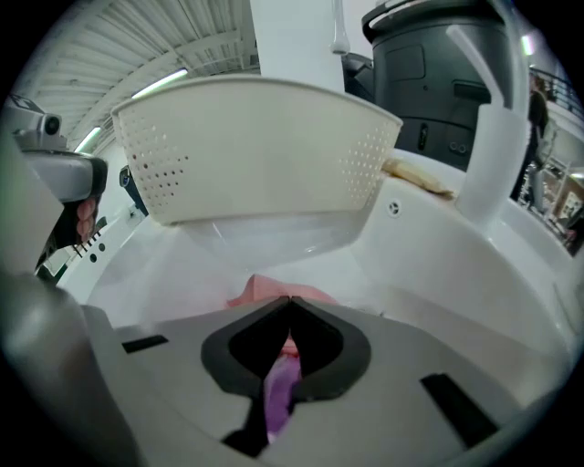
Query: Estimate how far from the lens point (231, 150) is.
Result: 11 centimetres.
Query: Where along the depth axis is point (318, 248), counting from the camera?
Result: 27 centimetres.
Query: How far away from the viewer does point (168, 244) sit?
Result: 13 centimetres.
